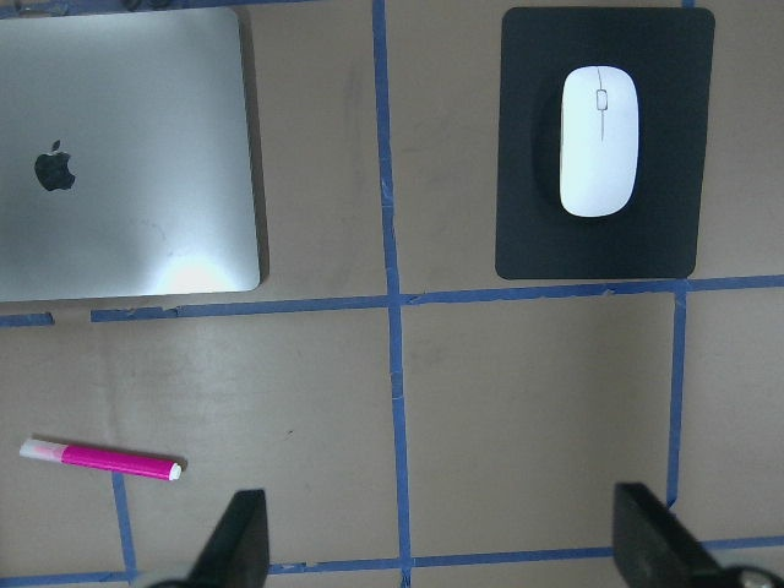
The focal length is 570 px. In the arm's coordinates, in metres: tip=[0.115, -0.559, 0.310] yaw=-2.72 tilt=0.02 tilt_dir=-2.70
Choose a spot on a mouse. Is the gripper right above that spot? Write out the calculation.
Mouse: pixel (600, 141)
Spot straight below the gripper: (406, 326)
Gap right in the picture ≈ 0.149 m
Gap up in the picture ≈ 0.141 m
Picture right, in the arm's axes = (cos(yaw), sin(yaw)) = (cos(-2.72), sin(-2.72)) = (-0.912, -0.409)
Picture up, in the arm's axes = (-sin(yaw), cos(yaw)) = (0.409, -0.912)
Move = gap right × picture right + gap up × picture up = 0.149 × (-0.912, -0.409) + 0.141 × (0.409, -0.912) = (-0.078, -0.190) m
Goal = tip + move = (0.115, -0.559) + (-0.078, -0.190) = (0.037, -0.749) m
Length of the move = √((-0.078)² + (-0.190)²) = 0.205 m
Lined up (within 0.02 m)? 0.205 ≥ 0.02, so no
